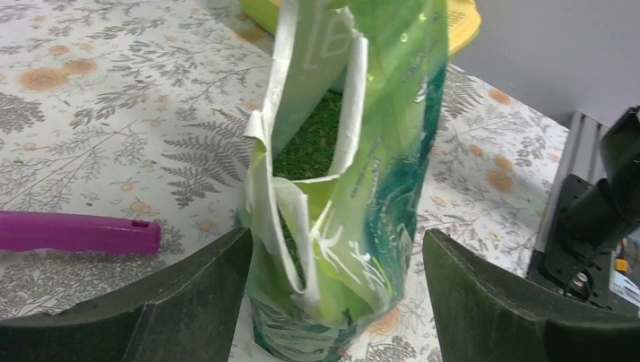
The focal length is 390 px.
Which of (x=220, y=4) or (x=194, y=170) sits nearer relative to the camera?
(x=194, y=170)

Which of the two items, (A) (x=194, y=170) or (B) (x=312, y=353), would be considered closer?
(B) (x=312, y=353)

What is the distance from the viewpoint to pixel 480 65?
70.8 cm

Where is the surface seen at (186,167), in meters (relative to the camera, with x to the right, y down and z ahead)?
(-0.129, -0.013, 0.383)

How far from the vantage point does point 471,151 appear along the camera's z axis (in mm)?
503

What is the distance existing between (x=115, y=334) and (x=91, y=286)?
267 mm

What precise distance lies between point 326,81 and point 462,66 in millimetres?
673

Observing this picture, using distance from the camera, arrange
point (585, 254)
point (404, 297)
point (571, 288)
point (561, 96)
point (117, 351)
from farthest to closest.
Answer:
point (561, 96), point (585, 254), point (571, 288), point (404, 297), point (117, 351)

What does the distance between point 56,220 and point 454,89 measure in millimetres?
548

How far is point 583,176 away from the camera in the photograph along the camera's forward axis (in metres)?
0.522

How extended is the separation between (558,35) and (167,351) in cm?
73.9

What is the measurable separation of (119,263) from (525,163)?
0.494 meters

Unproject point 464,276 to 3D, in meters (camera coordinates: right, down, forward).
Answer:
(0.038, 0.025, 0.098)

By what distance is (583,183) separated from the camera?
0.495m

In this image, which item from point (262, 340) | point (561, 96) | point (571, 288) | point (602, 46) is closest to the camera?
point (262, 340)

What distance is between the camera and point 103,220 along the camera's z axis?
29.4 centimetres

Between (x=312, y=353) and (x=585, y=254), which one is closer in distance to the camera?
(x=312, y=353)

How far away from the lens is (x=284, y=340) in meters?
0.242

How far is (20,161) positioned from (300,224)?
341 millimetres

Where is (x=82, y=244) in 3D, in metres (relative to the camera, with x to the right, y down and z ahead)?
(-0.170, 0.046, 0.285)

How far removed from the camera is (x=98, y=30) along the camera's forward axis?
1.638 ft

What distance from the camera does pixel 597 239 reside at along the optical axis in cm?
40.1

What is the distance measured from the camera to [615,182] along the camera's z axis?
35.6 centimetres
